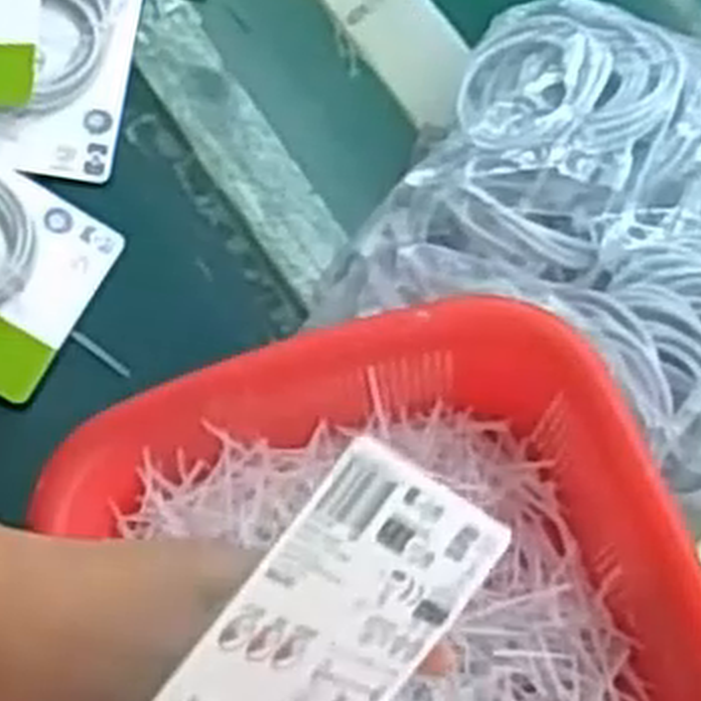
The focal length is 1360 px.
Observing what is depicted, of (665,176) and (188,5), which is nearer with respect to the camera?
(665,176)

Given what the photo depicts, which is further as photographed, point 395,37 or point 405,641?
point 395,37

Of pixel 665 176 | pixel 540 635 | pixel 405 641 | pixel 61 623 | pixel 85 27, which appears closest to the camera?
pixel 61 623

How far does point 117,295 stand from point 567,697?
0.280 meters

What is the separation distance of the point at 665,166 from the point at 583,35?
7.7cm

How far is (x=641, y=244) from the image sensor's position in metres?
0.610

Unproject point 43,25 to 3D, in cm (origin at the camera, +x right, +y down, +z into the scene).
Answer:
(-16.0, -16.9, 70.2)

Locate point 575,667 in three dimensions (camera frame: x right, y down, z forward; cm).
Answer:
(9.1, 12.9, 56.0)

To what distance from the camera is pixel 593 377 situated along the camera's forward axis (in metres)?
0.544

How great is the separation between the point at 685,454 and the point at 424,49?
0.274 meters

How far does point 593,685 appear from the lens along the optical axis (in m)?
0.560

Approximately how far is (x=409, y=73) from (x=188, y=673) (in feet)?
1.425

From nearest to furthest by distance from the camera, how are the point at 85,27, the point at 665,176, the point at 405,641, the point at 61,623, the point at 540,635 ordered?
the point at 61,623 → the point at 405,641 → the point at 540,635 → the point at 665,176 → the point at 85,27

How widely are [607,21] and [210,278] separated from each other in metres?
0.229

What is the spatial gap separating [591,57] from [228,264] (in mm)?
198

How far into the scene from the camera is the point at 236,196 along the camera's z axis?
68.7 cm

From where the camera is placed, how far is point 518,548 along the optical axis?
593 mm

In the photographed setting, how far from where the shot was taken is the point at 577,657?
560 millimetres

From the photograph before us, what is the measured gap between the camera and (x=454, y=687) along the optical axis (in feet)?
1.835

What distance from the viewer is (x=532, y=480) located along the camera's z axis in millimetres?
605

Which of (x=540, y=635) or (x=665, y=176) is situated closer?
(x=540, y=635)

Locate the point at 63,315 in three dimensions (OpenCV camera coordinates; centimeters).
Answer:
(-13.8, -1.7, 64.9)

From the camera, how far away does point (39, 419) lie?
24.97 inches
